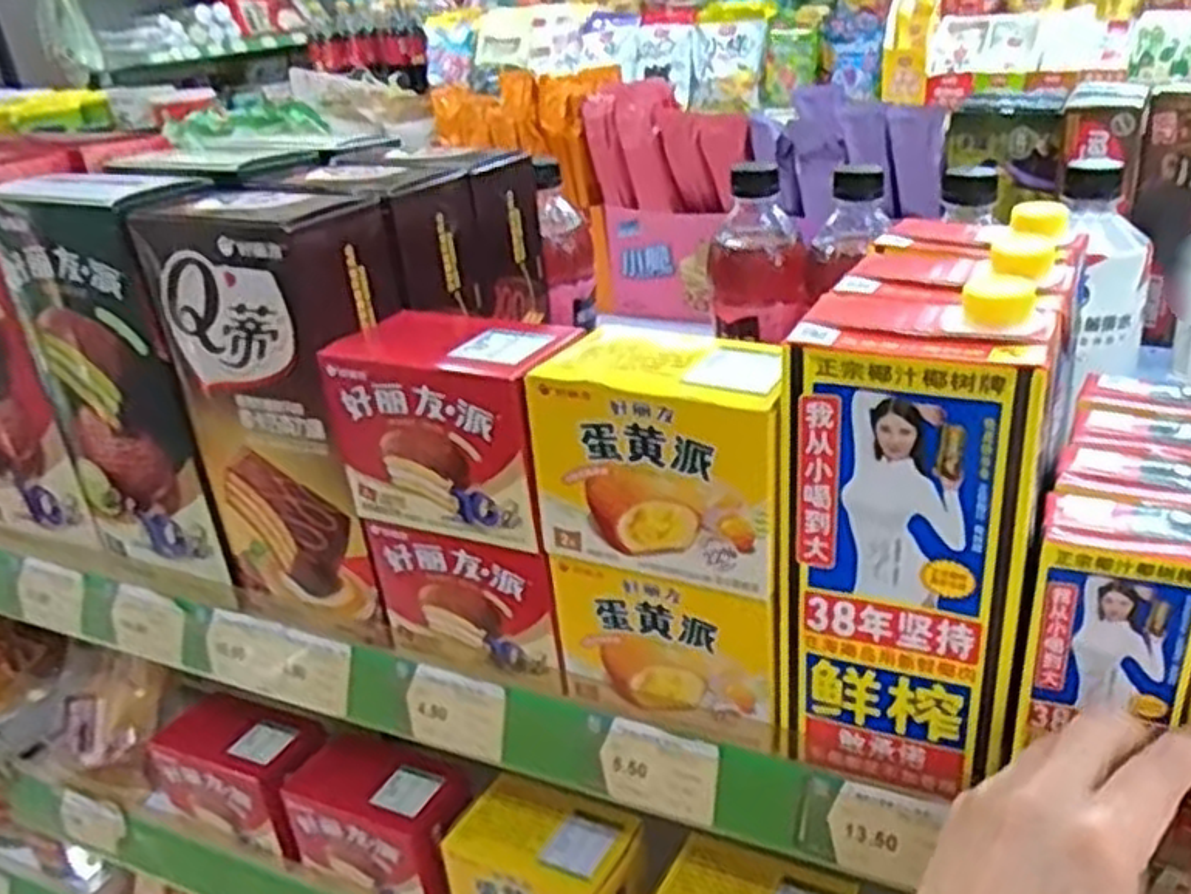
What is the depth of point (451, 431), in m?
0.428
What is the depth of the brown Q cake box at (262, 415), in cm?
51.0
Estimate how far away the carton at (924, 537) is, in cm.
39.9
